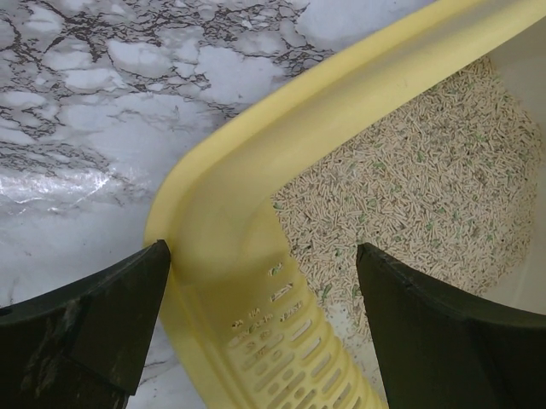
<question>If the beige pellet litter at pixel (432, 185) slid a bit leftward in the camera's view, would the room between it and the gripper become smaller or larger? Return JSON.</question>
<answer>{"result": "smaller"}</answer>
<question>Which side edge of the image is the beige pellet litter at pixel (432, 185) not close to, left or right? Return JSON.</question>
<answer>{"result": "left"}</answer>
